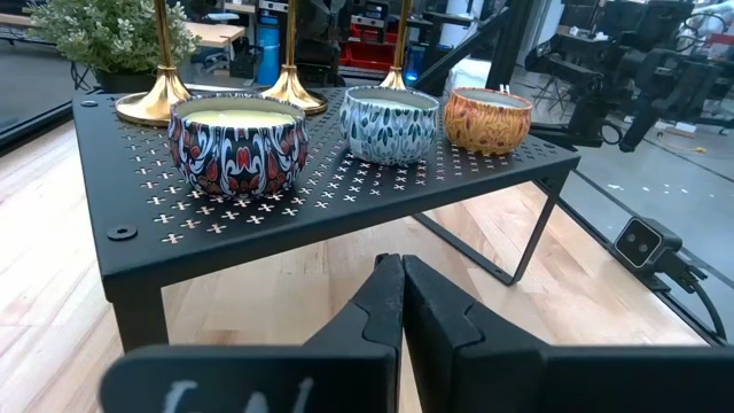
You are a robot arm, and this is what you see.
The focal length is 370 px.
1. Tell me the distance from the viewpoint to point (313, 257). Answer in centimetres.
35.8cm
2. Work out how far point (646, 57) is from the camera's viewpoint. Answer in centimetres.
65.8cm
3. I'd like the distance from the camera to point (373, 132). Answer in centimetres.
20.8cm
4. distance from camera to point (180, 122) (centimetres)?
14.8cm
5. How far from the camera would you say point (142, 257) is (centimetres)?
12.8cm
